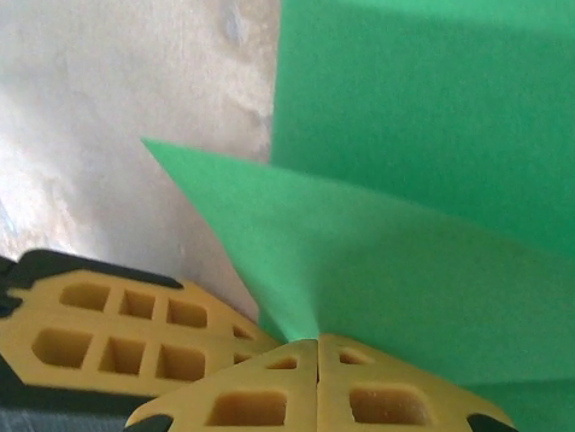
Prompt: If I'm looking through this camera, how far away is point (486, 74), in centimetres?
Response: That's 6.7 cm.

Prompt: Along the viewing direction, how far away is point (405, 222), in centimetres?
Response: Depth: 7.3 cm.

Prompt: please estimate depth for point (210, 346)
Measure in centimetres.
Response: Estimated at 11.1 cm.

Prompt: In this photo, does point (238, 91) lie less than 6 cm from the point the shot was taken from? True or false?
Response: False.

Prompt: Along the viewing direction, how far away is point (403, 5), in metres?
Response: 0.072 m.

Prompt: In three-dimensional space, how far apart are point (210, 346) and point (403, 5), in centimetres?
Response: Close to 8.2 cm.

